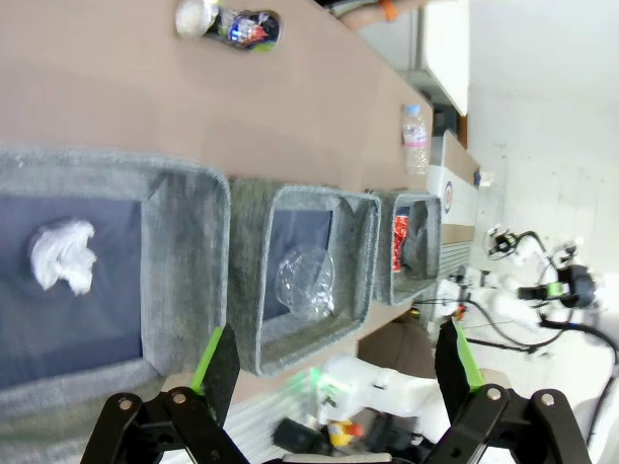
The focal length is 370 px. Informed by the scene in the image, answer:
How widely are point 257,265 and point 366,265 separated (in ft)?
0.894

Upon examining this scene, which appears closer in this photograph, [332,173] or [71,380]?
[71,380]

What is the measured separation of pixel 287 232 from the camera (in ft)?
1.690

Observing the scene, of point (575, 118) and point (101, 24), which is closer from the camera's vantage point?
point (101, 24)

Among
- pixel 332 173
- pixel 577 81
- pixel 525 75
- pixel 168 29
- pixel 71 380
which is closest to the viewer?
pixel 71 380

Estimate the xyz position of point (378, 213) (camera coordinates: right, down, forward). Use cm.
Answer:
(11.2, -3.1, 59.0)

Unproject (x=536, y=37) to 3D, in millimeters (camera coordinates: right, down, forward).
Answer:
(1553, -1349, 1940)

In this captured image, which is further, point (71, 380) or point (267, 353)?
point (267, 353)

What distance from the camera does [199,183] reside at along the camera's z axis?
315mm

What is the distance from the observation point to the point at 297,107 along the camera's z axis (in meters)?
0.503

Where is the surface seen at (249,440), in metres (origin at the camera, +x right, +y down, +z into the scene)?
(-0.135, 0.462, 0.721)

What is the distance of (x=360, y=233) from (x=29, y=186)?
0.487 m

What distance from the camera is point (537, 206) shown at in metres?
2.917

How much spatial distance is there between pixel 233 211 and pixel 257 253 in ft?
0.177

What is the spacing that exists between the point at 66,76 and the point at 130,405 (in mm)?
284

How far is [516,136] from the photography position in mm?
3001

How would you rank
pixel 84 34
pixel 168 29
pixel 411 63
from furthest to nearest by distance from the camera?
pixel 411 63 > pixel 168 29 > pixel 84 34

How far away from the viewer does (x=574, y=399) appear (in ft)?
8.075

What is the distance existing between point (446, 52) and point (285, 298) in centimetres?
110.0

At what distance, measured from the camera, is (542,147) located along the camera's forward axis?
2834 mm

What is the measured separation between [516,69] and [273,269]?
2.985 metres

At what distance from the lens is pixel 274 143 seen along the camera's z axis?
476 millimetres

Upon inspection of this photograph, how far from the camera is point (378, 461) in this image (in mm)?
74
